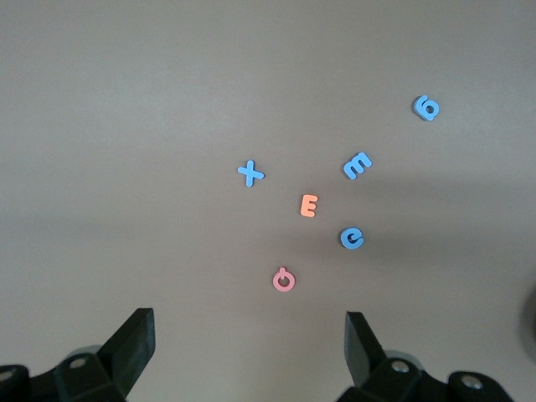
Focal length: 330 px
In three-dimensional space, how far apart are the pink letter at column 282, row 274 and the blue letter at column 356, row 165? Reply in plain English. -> Roughly 19.6 cm.
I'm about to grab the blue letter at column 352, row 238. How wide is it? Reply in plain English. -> 3.2 cm, roughly.
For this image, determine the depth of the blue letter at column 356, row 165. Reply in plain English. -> Roughly 46.2 cm.
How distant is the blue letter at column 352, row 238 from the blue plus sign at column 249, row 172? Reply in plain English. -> It's about 17.9 cm.
